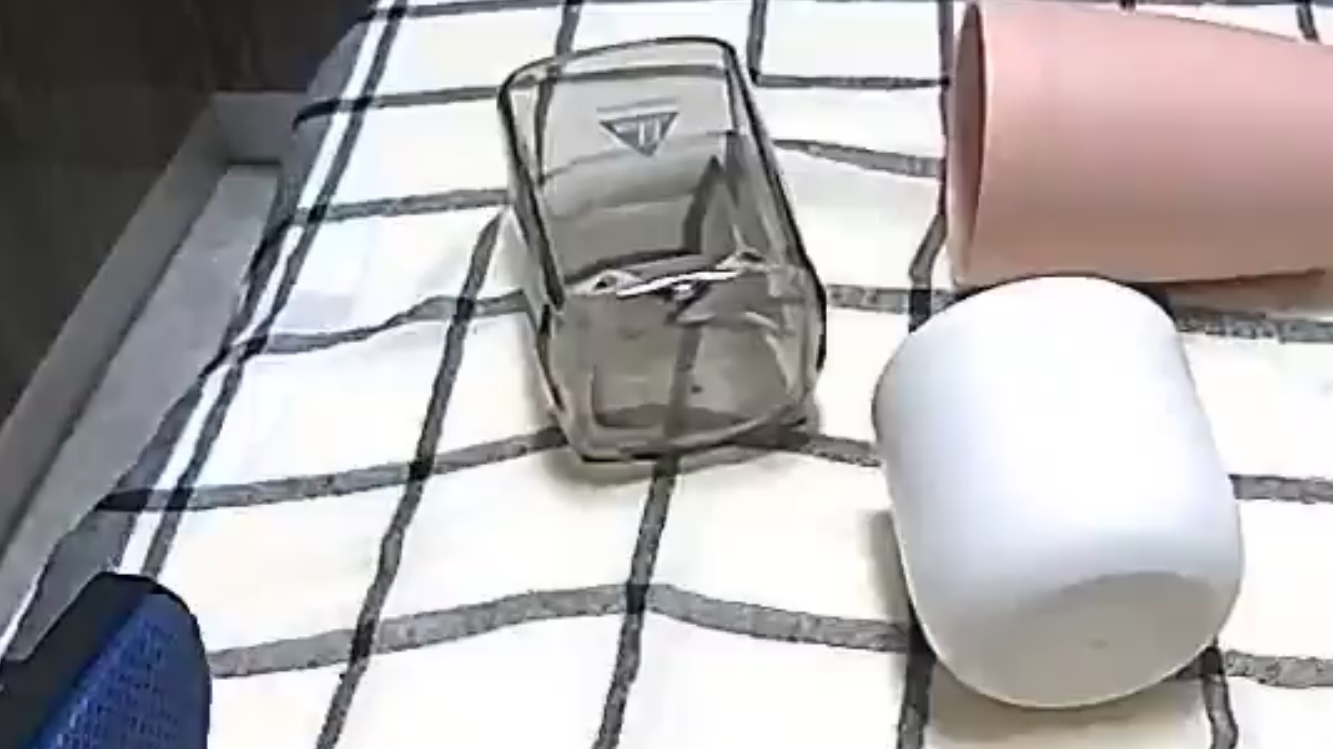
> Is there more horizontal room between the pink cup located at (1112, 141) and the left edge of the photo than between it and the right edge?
yes
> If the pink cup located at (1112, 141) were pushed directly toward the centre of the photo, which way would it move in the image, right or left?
left
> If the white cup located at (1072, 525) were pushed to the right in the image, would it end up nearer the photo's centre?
no
